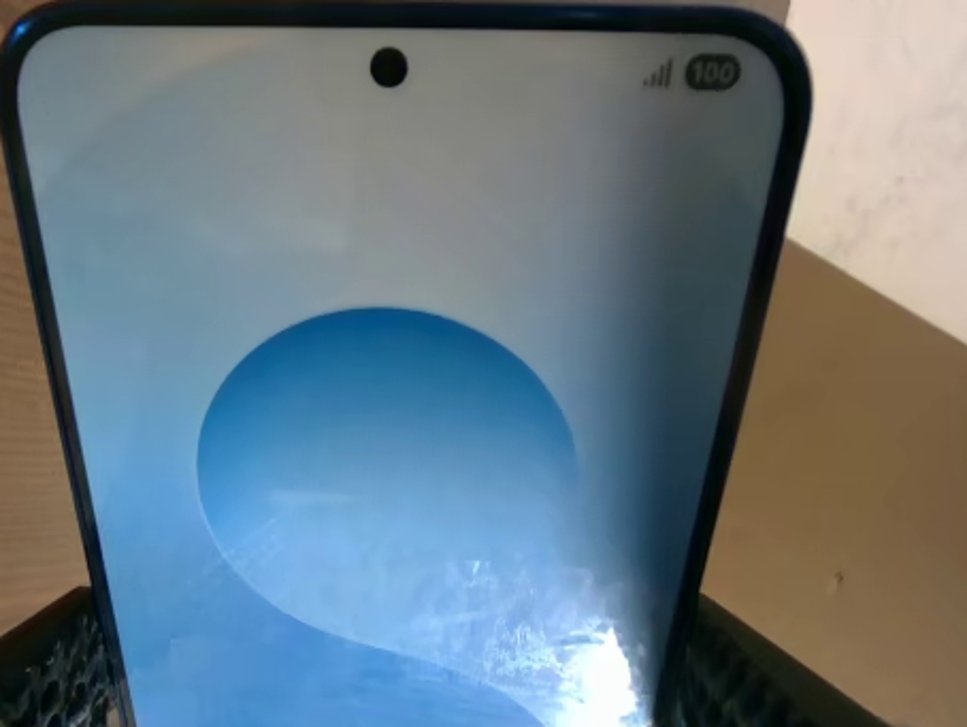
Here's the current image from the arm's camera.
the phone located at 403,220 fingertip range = 56 mm
